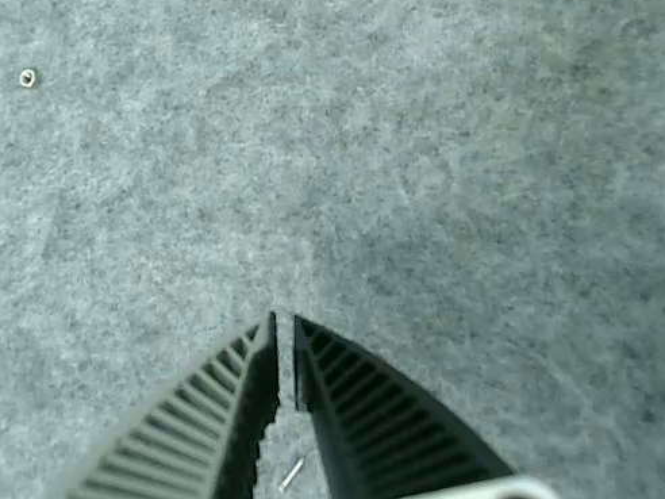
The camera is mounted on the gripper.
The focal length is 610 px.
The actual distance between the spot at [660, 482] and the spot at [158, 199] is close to 144 millimetres.
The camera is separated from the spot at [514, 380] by 149 millimetres.
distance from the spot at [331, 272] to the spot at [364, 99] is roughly 47 millimetres
